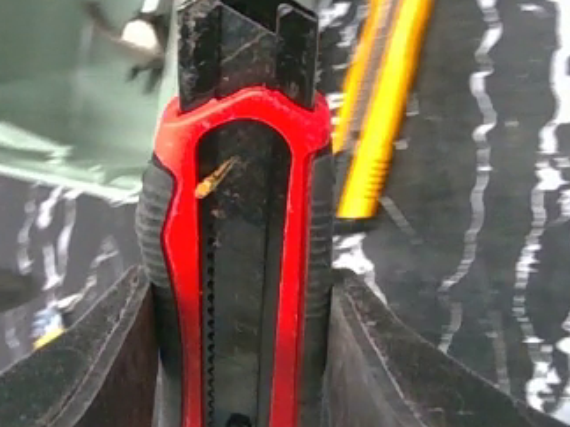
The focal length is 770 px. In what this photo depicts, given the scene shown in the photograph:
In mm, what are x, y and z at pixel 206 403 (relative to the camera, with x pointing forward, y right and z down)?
(136, -14, 33)

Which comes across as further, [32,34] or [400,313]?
[32,34]

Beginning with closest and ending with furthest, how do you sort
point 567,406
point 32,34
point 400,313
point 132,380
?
point 132,380 < point 567,406 < point 400,313 < point 32,34

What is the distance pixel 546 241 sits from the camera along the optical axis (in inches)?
12.78

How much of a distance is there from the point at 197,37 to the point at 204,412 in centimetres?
6.5

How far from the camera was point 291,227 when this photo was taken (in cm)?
12.5

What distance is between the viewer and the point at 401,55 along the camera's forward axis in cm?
35.0

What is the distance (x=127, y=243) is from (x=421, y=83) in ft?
0.720

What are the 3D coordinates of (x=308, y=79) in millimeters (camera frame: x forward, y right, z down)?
(120, 4, -21)

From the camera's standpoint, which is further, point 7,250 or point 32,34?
point 7,250

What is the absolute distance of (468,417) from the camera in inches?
3.04

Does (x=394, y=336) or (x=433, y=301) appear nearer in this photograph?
(x=394, y=336)

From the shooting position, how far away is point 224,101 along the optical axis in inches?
4.62

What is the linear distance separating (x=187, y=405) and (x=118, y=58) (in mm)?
378

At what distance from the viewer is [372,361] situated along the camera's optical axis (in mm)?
96

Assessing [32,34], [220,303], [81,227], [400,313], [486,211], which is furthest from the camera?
[81,227]

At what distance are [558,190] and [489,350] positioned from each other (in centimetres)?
7.6

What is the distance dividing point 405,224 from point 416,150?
35 millimetres

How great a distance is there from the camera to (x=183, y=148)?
0.388 ft

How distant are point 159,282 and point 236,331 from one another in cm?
1.6

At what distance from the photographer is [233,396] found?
13.5 cm

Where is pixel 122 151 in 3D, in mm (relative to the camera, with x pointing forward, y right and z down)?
(471, -102, -38)

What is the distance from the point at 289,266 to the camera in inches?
5.01
